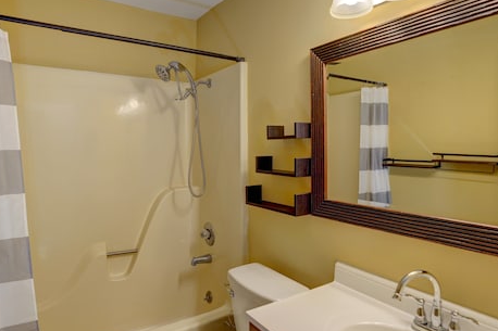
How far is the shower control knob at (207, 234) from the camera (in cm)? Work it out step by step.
Endpoints: (204, 223), (211, 246)
Physical size ≈ 17.4 cm
Size in the image = √((211 − 204)² + (246 − 223)²) = 24 px
Focal length ≈ 320 px
Distance = focal length × physical size / size in the image = 320 × 17.4 / 24 = 232.0 cm
